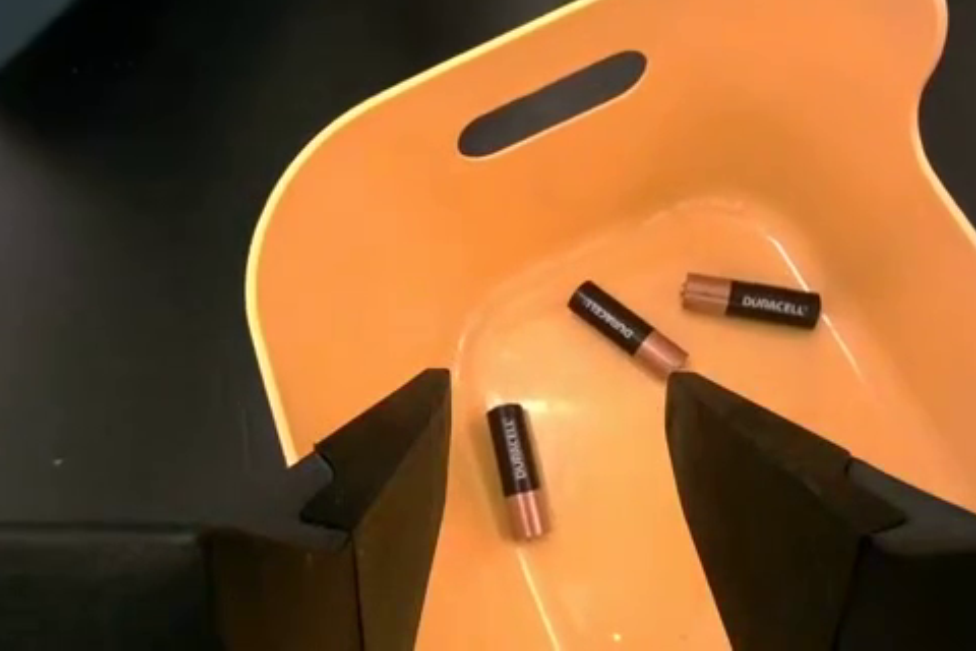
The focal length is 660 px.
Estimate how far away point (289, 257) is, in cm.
17.8
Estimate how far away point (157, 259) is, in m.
0.32
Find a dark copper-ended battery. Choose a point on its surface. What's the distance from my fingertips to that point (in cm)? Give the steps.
Where the fingertips would meet: pixel (560, 406), depth ≈ 11.0 cm
Dark copper-ended battery: pixel (509, 430), depth ≈ 25.3 cm
Ahead = object depth - fingertip depth = 25.3 - 11.0 = 14.3 cm
Right of the fingertips ≈ -0.6 cm
Down from the fingertips ≈ 3.4 cm
Total distance = sqrt(ahead^2 + right^2 + down^2) = sqrt(14.3^2 + (-0.6)^2 + 3.4^2) = 14.7 cm
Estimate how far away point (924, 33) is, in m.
0.17
